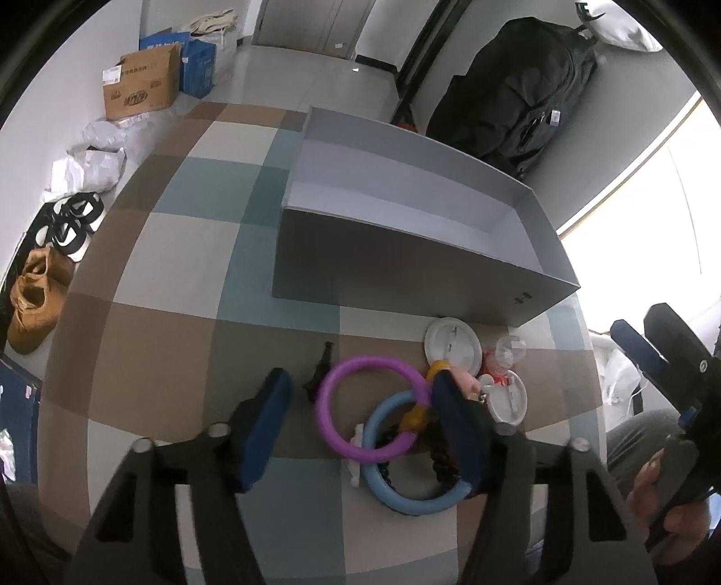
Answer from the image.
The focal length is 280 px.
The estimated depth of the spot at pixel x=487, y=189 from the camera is 19 cm.
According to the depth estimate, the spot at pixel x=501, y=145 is 39 cm from the camera.
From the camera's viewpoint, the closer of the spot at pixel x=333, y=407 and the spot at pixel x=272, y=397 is the spot at pixel x=272, y=397.
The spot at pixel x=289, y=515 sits 9 cm from the camera.
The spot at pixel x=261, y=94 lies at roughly 98 cm from the camera.
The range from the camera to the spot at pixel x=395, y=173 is 18 cm.
